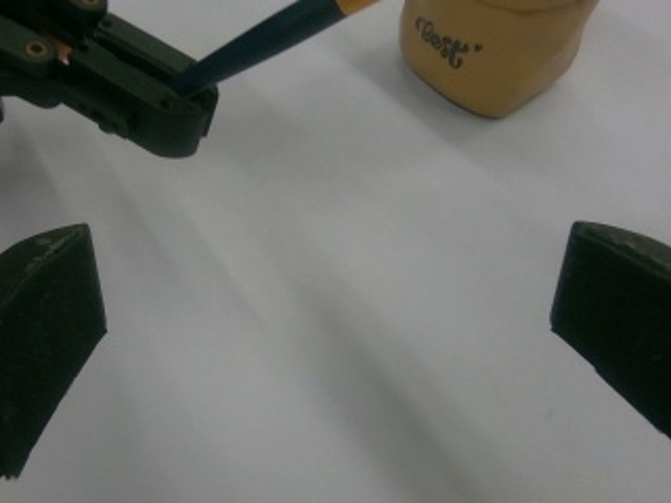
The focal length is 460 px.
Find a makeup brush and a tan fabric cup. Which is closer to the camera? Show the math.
Makeup brush: pixel (265, 40), depth: about 10.6 cm
Tan fabric cup: pixel (489, 49), depth: about 19.2 cm
Comparison: 10.6 < 19.2
Closer to the camera: makeup brush
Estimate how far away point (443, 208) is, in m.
0.202
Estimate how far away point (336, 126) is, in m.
0.233
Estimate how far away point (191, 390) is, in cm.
17.4
